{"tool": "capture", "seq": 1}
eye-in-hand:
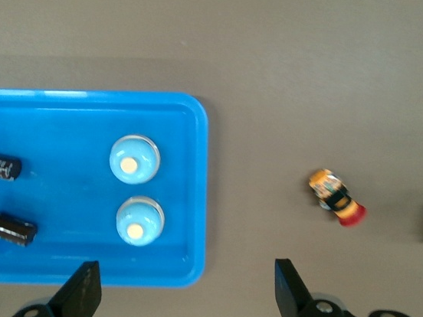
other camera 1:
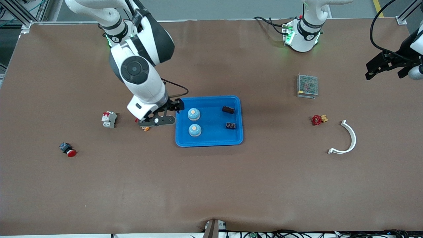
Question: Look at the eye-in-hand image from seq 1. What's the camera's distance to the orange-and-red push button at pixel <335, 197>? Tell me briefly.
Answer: It's roughly 385 mm from the lens.

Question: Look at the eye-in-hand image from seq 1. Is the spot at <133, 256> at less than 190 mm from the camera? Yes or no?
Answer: no

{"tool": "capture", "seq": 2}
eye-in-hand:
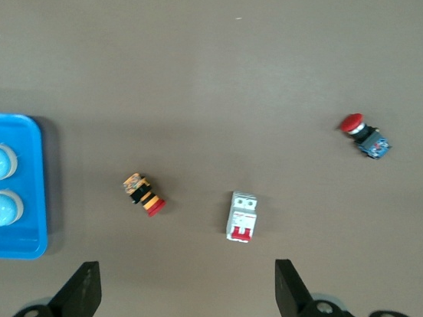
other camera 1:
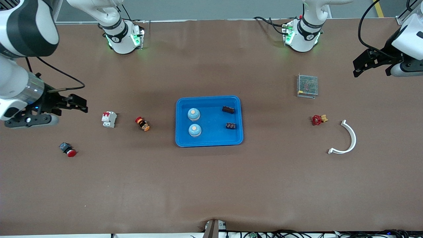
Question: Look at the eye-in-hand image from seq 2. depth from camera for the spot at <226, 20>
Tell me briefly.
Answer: Estimated at 479 mm.

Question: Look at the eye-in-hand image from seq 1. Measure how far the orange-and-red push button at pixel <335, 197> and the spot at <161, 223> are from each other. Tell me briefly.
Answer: roughly 231 mm

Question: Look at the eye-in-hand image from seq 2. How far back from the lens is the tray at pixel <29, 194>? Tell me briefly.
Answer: I'd say 540 mm.

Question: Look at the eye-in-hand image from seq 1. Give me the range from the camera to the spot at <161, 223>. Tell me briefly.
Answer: It's 401 mm away.

